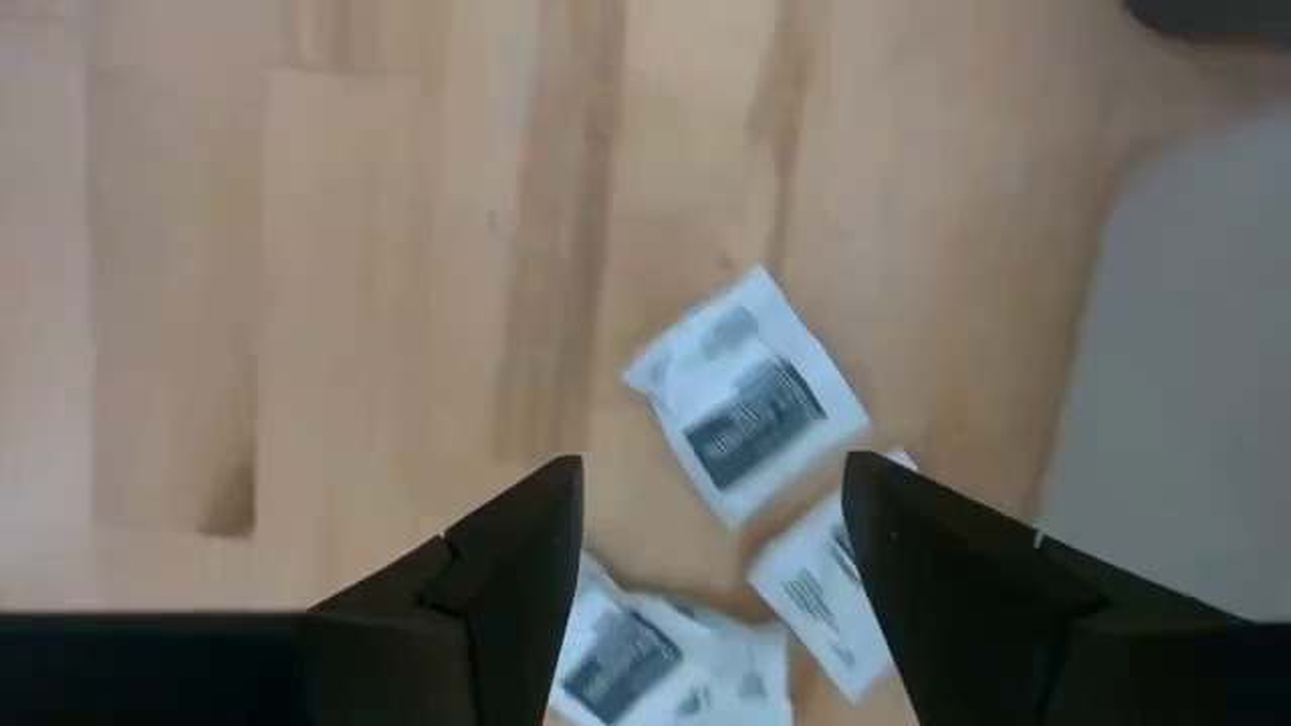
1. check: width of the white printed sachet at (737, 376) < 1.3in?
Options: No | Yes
No
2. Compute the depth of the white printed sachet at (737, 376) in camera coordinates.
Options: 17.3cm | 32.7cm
17.3cm
